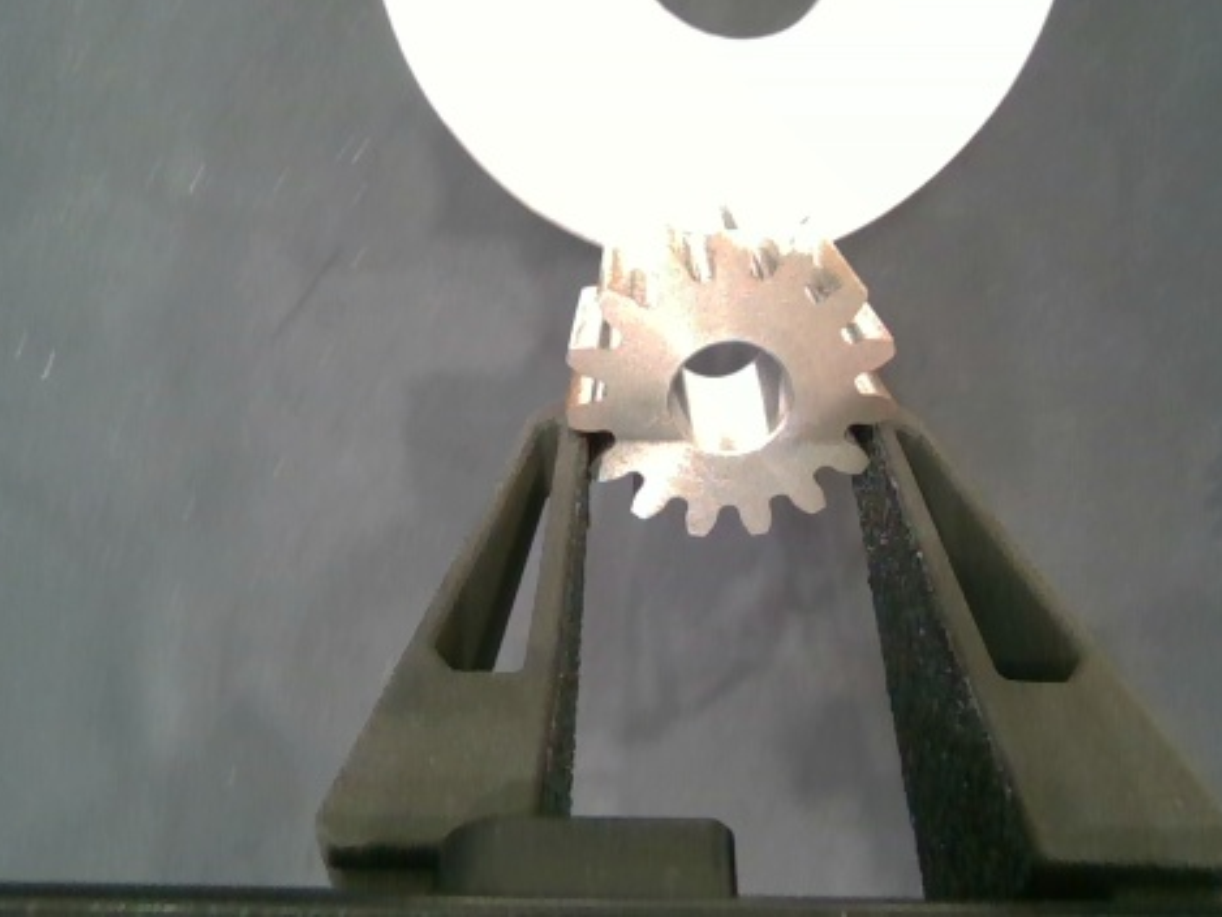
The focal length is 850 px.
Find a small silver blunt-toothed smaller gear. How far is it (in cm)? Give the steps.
Position in the image: (710, 425)
Edge pixels: (572, 383), (874, 371)
Span in pixels = √((874 - 572)² + (383 - 371)²) = 302 px
Actual span ≈ 3.9 cm
Distance from the camera = focal length · actual span / span in pixels = 850 · 3.9 / 302 = 11.0 cm
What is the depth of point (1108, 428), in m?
0.228
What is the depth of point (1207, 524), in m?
0.243
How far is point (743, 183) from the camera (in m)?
0.187
